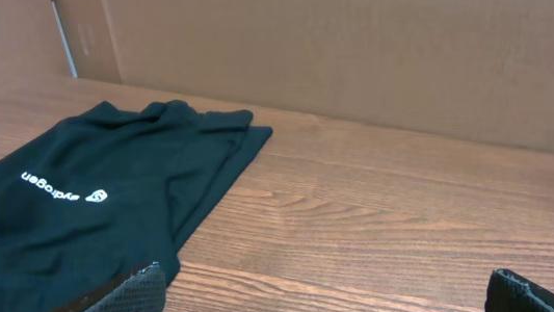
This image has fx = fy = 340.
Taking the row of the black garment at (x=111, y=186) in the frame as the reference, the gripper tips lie below it.
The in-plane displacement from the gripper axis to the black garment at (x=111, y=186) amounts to 0.232m left and 0.109m down.
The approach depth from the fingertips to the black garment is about 0.239m.
